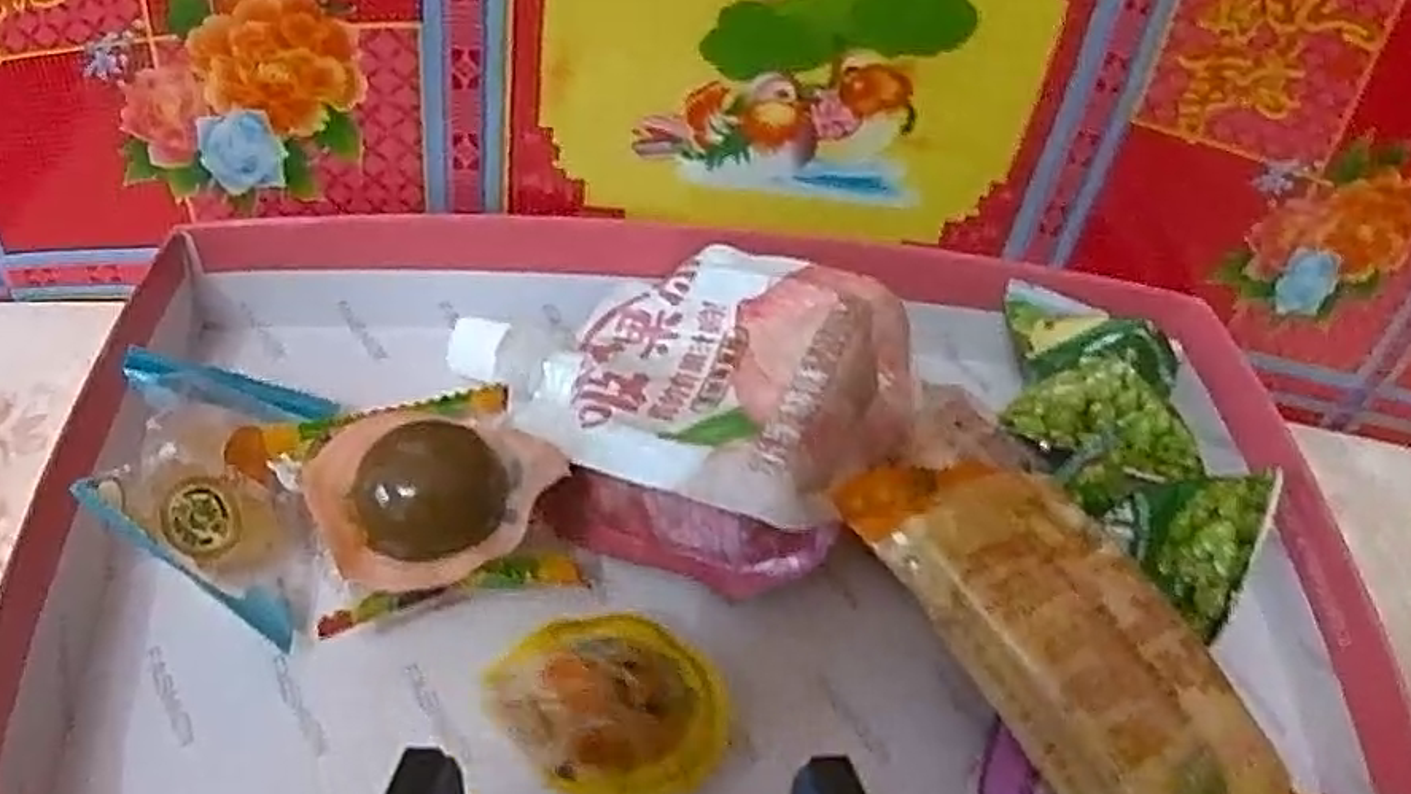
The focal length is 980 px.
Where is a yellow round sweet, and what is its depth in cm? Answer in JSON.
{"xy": [610, 705], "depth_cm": 15.8}
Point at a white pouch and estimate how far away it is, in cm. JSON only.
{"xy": [707, 379], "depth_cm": 20.0}
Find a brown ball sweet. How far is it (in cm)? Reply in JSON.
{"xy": [420, 490], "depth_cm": 17.0}
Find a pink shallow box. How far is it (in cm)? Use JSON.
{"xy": [23, 715], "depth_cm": 15.4}
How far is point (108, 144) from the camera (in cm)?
21.3
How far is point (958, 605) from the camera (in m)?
0.166
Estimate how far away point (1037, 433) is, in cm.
21.3
